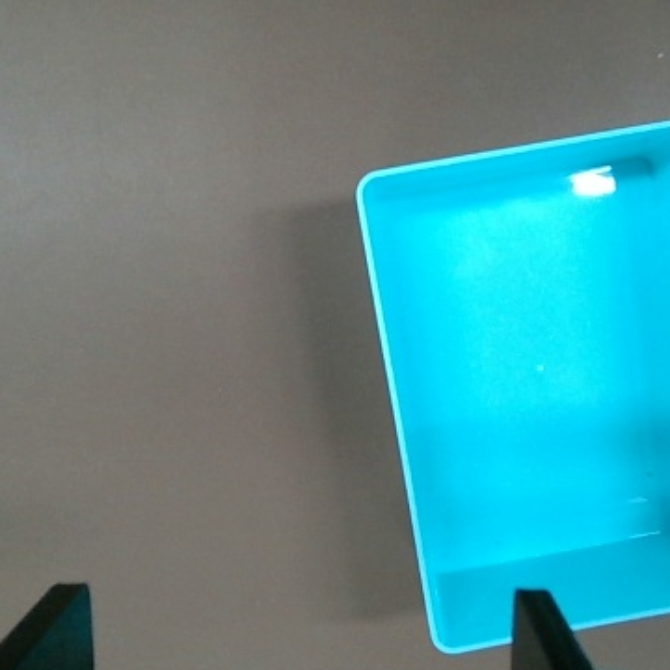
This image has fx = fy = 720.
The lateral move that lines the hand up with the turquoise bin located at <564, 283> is 17.5 centimeters to the right.
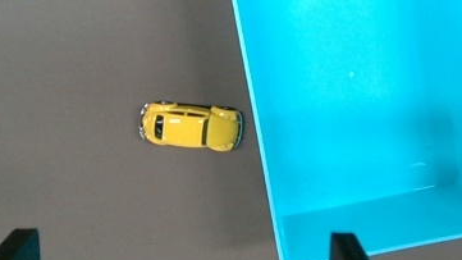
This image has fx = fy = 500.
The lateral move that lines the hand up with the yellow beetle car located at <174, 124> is 3.6 centimeters to the left.
